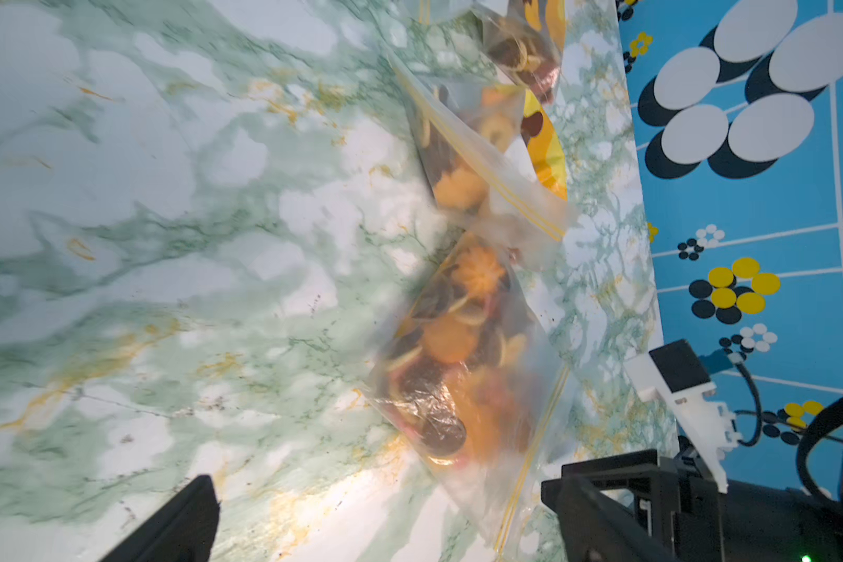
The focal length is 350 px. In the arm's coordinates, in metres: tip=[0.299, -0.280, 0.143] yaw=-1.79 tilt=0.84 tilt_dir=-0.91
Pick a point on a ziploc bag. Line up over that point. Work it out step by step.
Ziploc bag: pixel (474, 384)
Where the gripper would land: (249, 418)
Error right in the picture ≈ 0.150 m
Error up in the picture ≈ 0.013 m
Picture right, in the arm's axes = (cos(yaw), sin(yaw)) = (cos(-1.79), sin(-1.79)) = (-0.217, -0.976)
Picture up, in the arm's axes = (-sin(yaw), cos(yaw)) = (0.976, -0.217)
Move = error right * picture right + error up * picture up = 0.150 * (-0.217, -0.976) + 0.013 * (0.976, -0.217) = (-0.020, -0.149) m
Goal = tip + move = (0.299, -0.280) + (-0.020, -0.149) = (0.279, -0.429) m
Length of the move = sqrt((-0.020)^2 + (-0.149)^2) = 0.150 m
Lined up before moving (within 0.02 m)? 0.150 >= 0.02, so no
